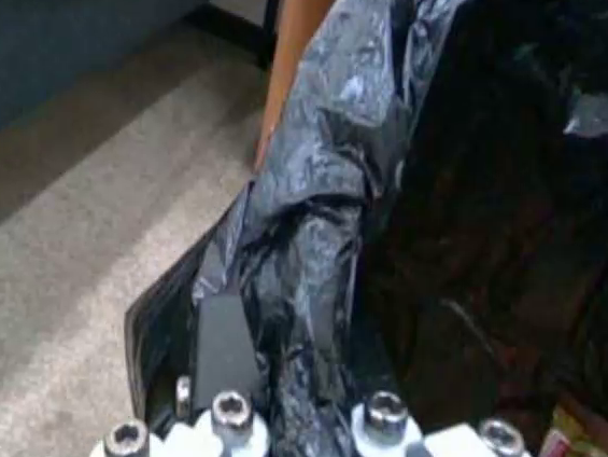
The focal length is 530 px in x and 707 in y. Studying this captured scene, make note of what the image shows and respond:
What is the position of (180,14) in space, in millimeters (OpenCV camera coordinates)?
(-164, -210, 692)

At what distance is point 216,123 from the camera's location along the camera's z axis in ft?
3.05

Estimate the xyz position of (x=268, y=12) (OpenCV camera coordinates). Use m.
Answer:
(-0.080, -0.344, 1.151)

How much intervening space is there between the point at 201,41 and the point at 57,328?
0.72 meters

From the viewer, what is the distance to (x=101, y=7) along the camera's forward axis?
1.729ft

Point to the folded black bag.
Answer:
(529, 167)

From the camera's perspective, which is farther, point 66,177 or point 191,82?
point 191,82

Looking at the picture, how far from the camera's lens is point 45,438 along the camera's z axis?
463 mm

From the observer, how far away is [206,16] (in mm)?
1187

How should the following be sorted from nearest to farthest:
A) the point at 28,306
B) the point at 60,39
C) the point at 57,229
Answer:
the point at 60,39, the point at 28,306, the point at 57,229

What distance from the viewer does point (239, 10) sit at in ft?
3.87

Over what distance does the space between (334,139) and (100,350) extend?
19.05 inches

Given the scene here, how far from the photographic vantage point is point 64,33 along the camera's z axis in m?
0.48

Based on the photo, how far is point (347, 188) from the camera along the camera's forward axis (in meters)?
0.13

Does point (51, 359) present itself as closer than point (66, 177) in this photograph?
Yes

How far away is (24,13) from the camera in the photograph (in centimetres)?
42.7

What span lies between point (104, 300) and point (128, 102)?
394mm

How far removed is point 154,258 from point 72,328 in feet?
0.45
